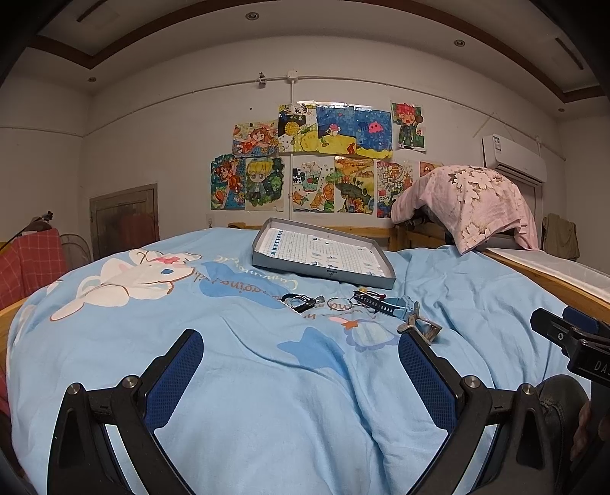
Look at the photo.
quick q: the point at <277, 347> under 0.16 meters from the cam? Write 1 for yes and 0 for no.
0
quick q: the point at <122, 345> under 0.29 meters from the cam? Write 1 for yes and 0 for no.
1
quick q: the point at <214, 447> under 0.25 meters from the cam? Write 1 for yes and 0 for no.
1
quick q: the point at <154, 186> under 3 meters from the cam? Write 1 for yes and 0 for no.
1
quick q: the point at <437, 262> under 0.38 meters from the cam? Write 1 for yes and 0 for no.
0
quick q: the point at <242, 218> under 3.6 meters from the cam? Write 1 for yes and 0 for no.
1
